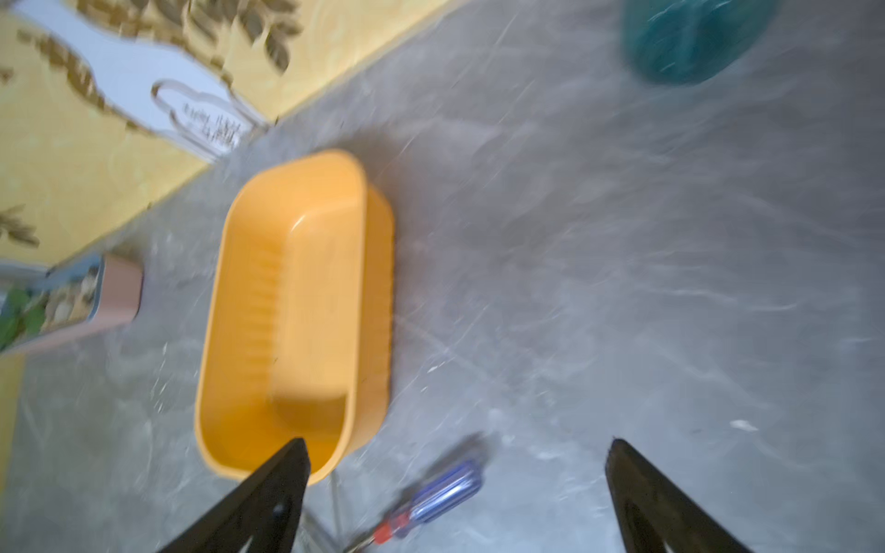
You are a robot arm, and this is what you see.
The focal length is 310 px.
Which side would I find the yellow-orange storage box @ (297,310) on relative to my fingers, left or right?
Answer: Confirmed: left.
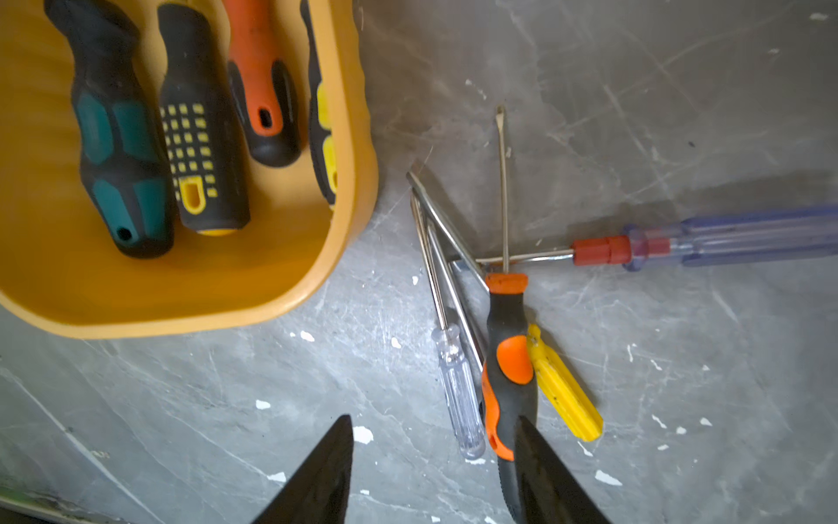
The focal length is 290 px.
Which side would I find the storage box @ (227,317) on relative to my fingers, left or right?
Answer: Confirmed: left.
